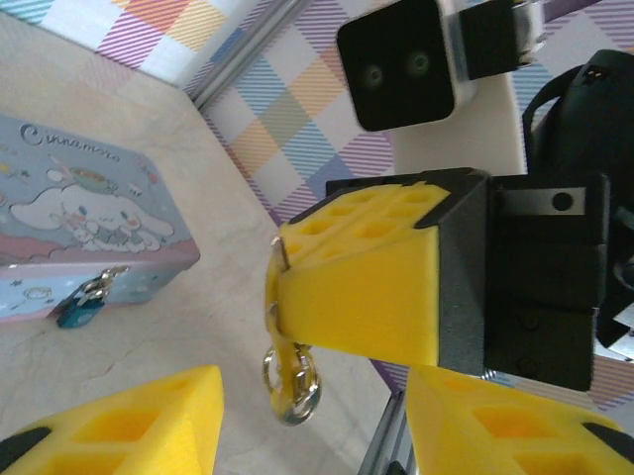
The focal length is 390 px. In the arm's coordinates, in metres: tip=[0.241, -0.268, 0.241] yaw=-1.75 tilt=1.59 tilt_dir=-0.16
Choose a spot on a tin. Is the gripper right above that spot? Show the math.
Tin: pixel (90, 223)
Where the gripper would land: (314, 385)
Offset right in the image ~ -0.084 m
Offset up in the image ~ 0.183 m
Image right, in the arm's axes = (cos(yaw), sin(yaw)) = (cos(-1.75), sin(-1.75)) = (-0.178, -0.984)
Image up, in the arm's axes = (-sin(yaw), cos(yaw)) = (0.984, -0.178)
Move = offset right * image right + offset up * image up = -0.084 * (-0.178, -0.984) + 0.183 * (0.984, -0.178) = (0.195, 0.050) m
Target = tip + move = (0.241, -0.268) + (0.195, 0.050) = (0.436, -0.218) m
Length of the move = sqrt(0.195**2 + 0.050**2) = 0.201 m
Lined up (within 0.02 m)? 0.201 >= 0.02, so no
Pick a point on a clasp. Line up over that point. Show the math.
Clasp: pixel (100, 285)
Where the gripper would land: (314, 385)
Offset right in the image ~ -0.050 m
Offset up in the image ~ 0.175 m
Image right, in the arm's axes = (cos(yaw), sin(yaw)) = (cos(-1.75), sin(-1.75)) = (-0.178, -0.984)
Image up, in the arm's axes = (-sin(yaw), cos(yaw)) = (0.984, -0.178)
Move = offset right * image right + offset up * image up = -0.050 * (-0.178, -0.984) + 0.175 * (0.984, -0.178) = (0.181, 0.018) m
Target = tip + move = (0.241, -0.268) + (0.181, 0.018) = (0.422, -0.250) m
Length of the move = sqrt(0.181**2 + 0.018**2) = 0.182 m
Lined up before moving (within 0.02 m)? 0.182 >= 0.02, so no
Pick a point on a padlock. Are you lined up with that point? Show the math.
Padlock: pixel (75, 313)
Where the gripper would land: (314, 385)
Offset right in the image ~ -0.048 m
Offset up in the image ~ 0.165 m
Image right, in the arm's axes = (cos(yaw), sin(yaw)) = (cos(-1.75), sin(-1.75)) = (-0.178, -0.984)
Image up, in the arm's axes = (-sin(yaw), cos(yaw)) = (0.984, -0.178)
Move = offset right * image right + offset up * image up = -0.048 * (-0.178, -0.984) + 0.165 * (0.984, -0.178) = (0.171, 0.018) m
Target = tip + move = (0.241, -0.268) + (0.171, 0.018) = (0.412, -0.250) m
Length of the move = sqrt(0.171**2 + 0.018**2) = 0.172 m
Lined up (within 0.02 m)? 0.172 >= 0.02, so no
